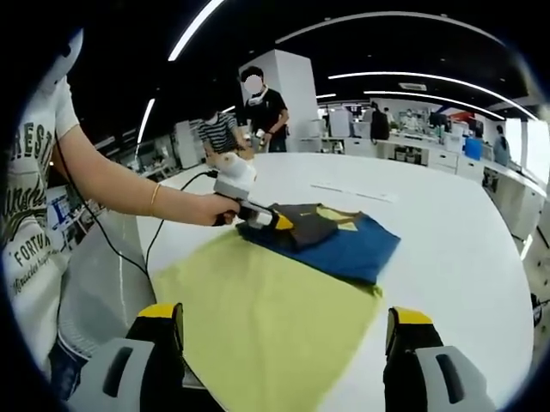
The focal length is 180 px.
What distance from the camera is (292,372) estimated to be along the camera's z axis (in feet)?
0.478

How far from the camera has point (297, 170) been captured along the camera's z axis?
0.847 m

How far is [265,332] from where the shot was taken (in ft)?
0.641

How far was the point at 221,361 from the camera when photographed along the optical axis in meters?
0.163

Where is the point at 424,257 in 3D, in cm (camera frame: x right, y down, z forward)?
(25.6, 6.3, 24.9)

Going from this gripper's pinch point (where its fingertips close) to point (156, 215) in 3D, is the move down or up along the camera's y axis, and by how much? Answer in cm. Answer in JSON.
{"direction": "up", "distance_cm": 6.6}

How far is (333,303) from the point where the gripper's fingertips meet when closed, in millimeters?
115

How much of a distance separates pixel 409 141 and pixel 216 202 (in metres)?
2.786

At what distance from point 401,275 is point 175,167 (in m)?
5.973

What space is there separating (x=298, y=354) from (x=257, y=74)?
1.829 metres

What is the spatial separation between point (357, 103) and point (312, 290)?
6065 mm

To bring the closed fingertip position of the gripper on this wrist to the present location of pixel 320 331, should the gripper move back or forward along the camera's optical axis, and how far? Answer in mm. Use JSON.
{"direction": "forward", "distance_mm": 56}

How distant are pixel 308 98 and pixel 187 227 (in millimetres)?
3353

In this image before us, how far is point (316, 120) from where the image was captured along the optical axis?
8.000 ft

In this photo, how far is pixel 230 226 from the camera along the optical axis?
17.76 inches

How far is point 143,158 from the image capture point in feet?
13.026

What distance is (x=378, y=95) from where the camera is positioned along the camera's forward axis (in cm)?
404.9

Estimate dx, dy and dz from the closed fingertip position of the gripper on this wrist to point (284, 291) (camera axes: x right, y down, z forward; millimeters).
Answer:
(-9, 45, 121)

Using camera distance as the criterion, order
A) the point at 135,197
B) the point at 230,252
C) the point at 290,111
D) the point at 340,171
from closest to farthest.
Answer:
the point at 135,197
the point at 230,252
the point at 340,171
the point at 290,111

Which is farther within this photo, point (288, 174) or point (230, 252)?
point (288, 174)

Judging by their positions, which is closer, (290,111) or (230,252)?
(230,252)

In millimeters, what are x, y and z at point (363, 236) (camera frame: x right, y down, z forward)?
(161, 29, 334)

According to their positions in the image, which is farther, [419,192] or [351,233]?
[419,192]

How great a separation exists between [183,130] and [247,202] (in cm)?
598.7

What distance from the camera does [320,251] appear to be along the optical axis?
319 mm

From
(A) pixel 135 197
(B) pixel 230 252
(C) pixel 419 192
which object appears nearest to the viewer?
(A) pixel 135 197

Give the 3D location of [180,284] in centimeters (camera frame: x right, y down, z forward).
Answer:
(-18.9, 11.7, 28.8)
